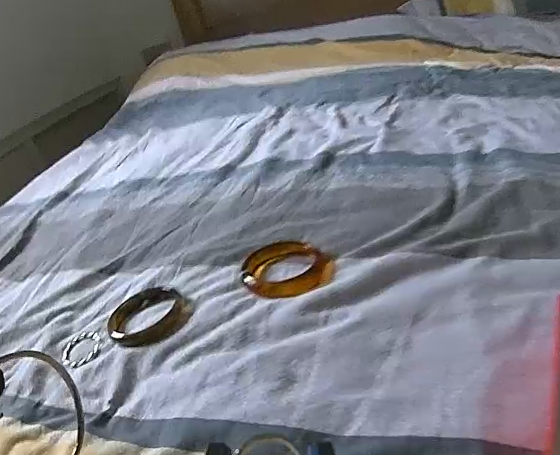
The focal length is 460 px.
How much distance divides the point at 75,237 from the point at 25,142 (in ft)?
4.336

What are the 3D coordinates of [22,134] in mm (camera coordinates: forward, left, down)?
(1619, 1016, -431)

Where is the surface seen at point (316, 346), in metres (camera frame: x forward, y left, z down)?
(0.314, -0.026, 0.084)

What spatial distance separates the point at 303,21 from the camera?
67.35 inches

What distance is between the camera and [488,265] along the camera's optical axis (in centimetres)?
35.4

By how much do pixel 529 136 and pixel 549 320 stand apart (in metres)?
0.410

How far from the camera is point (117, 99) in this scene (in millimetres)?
2167

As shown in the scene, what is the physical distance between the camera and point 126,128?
3.950ft

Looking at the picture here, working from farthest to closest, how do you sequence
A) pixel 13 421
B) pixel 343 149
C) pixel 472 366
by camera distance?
pixel 343 149 → pixel 13 421 → pixel 472 366

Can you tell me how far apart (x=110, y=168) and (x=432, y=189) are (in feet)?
2.099

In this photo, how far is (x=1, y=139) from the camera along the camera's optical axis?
1520 millimetres

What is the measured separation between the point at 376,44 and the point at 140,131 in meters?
0.741

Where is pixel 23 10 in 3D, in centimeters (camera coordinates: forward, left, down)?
(157.7, 105.0, -100.2)

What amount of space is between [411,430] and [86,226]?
54.3 cm

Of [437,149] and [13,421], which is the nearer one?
[13,421]

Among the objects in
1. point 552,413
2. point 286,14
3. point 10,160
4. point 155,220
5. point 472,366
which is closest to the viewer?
point 552,413

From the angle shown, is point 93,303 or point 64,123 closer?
point 93,303

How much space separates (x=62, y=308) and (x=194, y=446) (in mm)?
261

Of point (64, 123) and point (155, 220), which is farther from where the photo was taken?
point (64, 123)

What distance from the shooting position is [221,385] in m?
0.299

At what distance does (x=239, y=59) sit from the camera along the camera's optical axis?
1.458m

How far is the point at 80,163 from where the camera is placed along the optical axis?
3.286 ft

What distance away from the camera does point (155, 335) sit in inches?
14.28
